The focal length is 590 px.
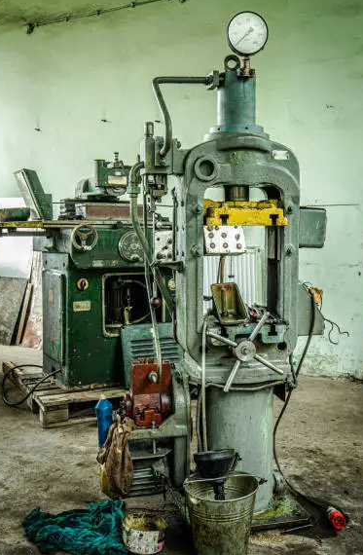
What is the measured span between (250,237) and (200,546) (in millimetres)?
3168

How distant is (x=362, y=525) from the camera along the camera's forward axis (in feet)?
7.96

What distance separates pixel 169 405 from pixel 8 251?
14.3 feet

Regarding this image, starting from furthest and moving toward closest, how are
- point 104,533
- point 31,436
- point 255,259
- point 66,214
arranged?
point 255,259, point 66,214, point 31,436, point 104,533

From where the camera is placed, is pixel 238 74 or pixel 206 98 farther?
pixel 206 98

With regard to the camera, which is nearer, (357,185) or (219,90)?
(219,90)

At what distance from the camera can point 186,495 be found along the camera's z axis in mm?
2152

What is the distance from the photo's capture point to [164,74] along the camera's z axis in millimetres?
5184

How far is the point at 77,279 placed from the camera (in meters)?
3.64

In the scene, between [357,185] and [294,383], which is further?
[357,185]

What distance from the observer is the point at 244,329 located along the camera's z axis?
2.36 m

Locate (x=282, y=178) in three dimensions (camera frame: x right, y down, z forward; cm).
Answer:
(40, -39, 236)

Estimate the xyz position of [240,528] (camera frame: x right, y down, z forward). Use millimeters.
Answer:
(210, 886, 2090)

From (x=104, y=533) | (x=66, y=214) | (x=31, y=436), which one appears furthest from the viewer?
(x=66, y=214)

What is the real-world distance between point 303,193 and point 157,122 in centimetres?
153

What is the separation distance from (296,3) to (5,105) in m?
3.30

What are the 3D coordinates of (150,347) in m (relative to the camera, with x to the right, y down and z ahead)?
(-0.20, 0.44, 3.78)

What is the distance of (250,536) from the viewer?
232cm

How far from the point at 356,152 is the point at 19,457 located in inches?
123

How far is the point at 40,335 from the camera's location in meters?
5.81

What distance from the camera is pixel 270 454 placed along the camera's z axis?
243cm

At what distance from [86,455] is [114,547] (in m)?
0.96

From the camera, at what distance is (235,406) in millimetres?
2342
